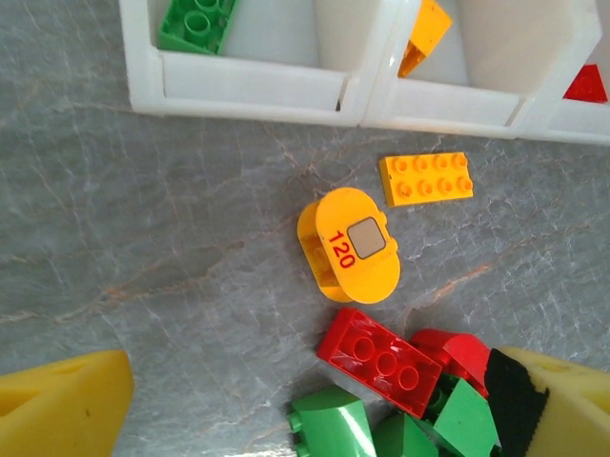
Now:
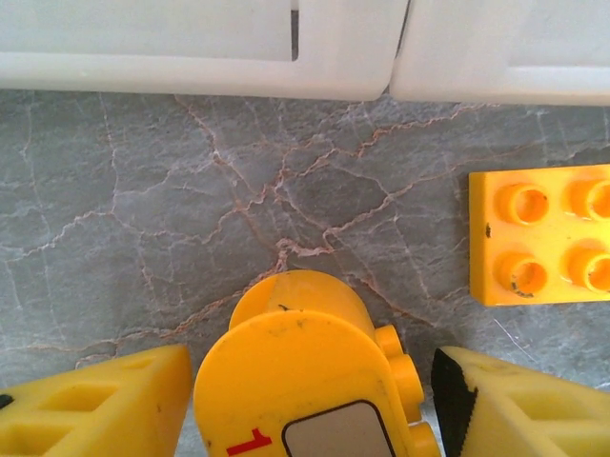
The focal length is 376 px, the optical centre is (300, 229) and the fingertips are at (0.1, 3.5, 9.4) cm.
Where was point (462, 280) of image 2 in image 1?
[384, 201]
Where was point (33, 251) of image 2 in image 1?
[202, 198]
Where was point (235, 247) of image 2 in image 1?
[296, 192]
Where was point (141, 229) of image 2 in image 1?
[254, 186]
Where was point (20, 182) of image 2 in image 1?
[197, 166]
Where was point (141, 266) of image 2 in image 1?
[255, 202]
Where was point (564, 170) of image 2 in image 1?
[409, 156]
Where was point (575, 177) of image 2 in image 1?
[413, 158]
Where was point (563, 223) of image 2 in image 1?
[413, 172]
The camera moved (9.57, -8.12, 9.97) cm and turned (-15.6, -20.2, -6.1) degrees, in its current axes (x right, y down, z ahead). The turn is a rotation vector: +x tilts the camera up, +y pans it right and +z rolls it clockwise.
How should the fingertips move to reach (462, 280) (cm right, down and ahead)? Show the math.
Match in image 1: (384, 201)
Lens distortion: small
Without the rotation = (384, 201) rotated by (15.6, 20.2, 6.1) degrees = (564, 98)
Shift in y = 98 - 280 = -182 px
Pixels from centre = 98 - 229 = -131 px
Depth = (focal length * move down - pixels from centre * move ahead) / shift = (376 * (-8.12) - (-131) * 9.97) / (-182) = (-3053.12 - (-1306.07)) / (-182) = -1747.05 / (-182) = 9.6 cm
Right of the camera = (x - centre x) * depth / focal length = (462 - 300) * 9.6 / 376 = 4.1 cm
Down from the camera = (y - centre y) * depth / focal length = (280 - 229) * 9.6 / 376 = 1.3 cm
From the fingertips = (right, down, depth) - fingertips = (4.1, 1.3, 9.6) - (0.1, 3.5, 9.4) = (4.0, -2.2, 0.2) cm
If I closed now, would that point be between the fingertips? maybe
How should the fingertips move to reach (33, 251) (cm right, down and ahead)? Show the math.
Match in image 1: (202, 198)
Lens distortion: small
Without the rotation = (202, 198) rotated by (15.6, 20.2, 6.1) degrees = (345, 88)
Shift in x = 345 - 33 = 312 px
Pixels from centre = 345 - 300 = 45 px
Depth = (focal length * move right - pixels from centre * move ahead) / shift = (376 * 9.57 - 45 * 9.97) / 312 = (3598.32 - 448.65) / 312 = 3149.67 / 312 = 10.1 cm
Right of the camera = (x - centre x) * depth / focal length = (33 - 300) * 10.1 / 376 = -7.2 cm
Down from the camera = (y - centre y) * depth / focal length = (251 - 229) * 10.1 / 376 = 0.6 cm
From the fingertips = (right, down, depth) - fingertips = (-7.2, 0.6, 10.1) - (0.1, 3.5, 9.4) = (-7.3, -2.9, 0.7) cm
If I closed now, would that point be between the fingertips? no
